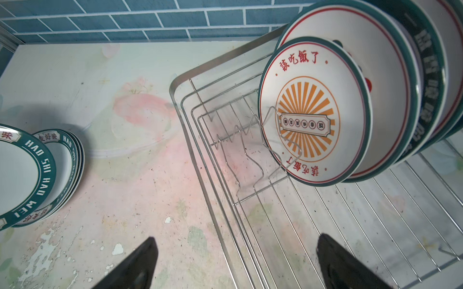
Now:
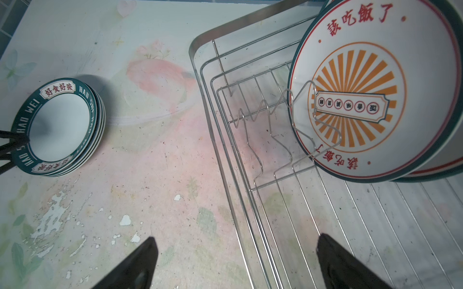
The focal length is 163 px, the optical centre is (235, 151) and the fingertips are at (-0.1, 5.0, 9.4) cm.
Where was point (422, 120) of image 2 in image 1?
[352, 133]
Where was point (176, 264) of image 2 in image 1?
[170, 286]
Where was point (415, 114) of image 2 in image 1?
[347, 129]
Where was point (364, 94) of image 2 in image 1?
[313, 115]
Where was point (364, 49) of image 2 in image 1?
[308, 82]
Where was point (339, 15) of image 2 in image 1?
[286, 56]
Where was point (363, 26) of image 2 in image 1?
[303, 65]
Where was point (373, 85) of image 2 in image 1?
[318, 108]
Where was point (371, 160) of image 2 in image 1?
[326, 167]
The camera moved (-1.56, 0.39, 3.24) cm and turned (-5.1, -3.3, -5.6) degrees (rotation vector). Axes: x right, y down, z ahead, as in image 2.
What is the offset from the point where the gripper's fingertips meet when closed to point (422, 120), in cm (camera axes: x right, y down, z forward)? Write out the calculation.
Same point in image 1: (352, 133)
Lens distortion: small
Corrected for the turn = (352, 133) rotated by (5.1, 3.3, 5.6) degrees = (370, 130)
Parallax in x = 370 - 422 = -52 px
Pixels from centre = 370 - 235 = 135 px
Depth = (focal length * move right - pixels from centre * move ahead) / parallax = (163 * (-1.56) - 135 * 3.24) / (-52) = (-254.28 - 437.4) / (-52) = -691.68 / (-52) = 13.3 cm
Right of the camera = (x - centre x) * depth / focal length = (422 - 235) * 13.3 / 163 = 15.3 cm
Down from the camera = (y - centre y) * depth / focal length = (120 - 151) * 13.3 / 163 = -2.5 cm
Offset = (right, down, depth) - fingertips = (15.3, -2.5, 13.3) - (-0.1, 5.0, 9.4) = (15.4, -7.5, 3.9) cm
Would the fingertips close on that exact spot? no
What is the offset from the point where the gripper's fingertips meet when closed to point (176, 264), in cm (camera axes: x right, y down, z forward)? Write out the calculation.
Same point in image 1: (170, 286)
Lens distortion: small
Corrected for the turn = (170, 286) rotated by (5.1, 3.3, 5.6) degrees = (173, 255)
Parallax in y = 255 - 264 = -9 px, too small to triangulate
Depth by eye ~ 26.2 cm
Right of the camera ~ -9.5 cm
Down from the camera ~ 17.0 cm
Offset = (right, down, depth) - fingertips = (-9.5, 17.0, 26.2) - (-0.1, 5.0, 9.4) = (-9.4, 12.0, 16.8) cm
Would the fingertips close on that exact spot? no
